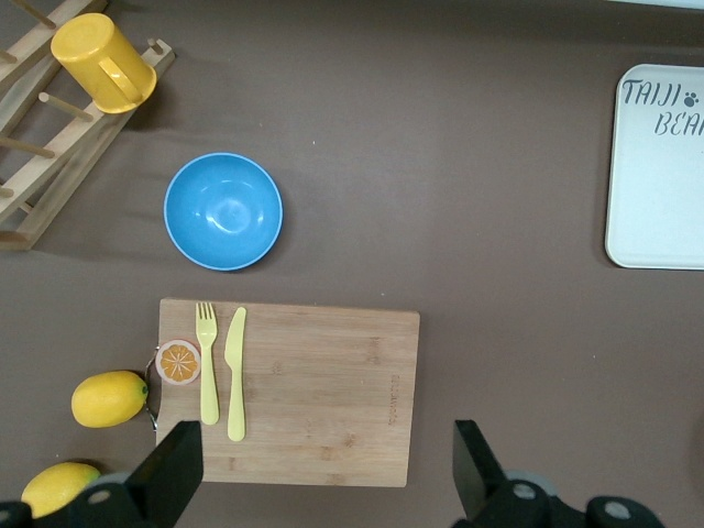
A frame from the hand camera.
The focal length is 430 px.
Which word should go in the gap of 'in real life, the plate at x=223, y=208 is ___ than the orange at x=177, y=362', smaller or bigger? Bigger
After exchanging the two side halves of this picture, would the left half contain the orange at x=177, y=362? No
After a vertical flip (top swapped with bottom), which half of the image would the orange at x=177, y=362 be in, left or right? Left
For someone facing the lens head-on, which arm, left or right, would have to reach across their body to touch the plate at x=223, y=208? Left
